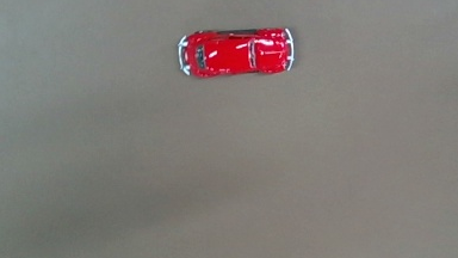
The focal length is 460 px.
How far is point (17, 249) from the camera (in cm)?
53.1
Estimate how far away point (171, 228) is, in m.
0.54
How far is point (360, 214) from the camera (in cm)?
55.4
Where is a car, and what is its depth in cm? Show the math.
Position in the image: (209, 53)
Edges: (178, 55), (293, 49)
Span in pixels = √((293 − 178)² + (55 − 49)²) = 115 px
True span ≈ 12.0 cm
Depth = focal length × true span ÷ span in pixels = 460 × 12.0 ÷ 115 = 48.0 cm
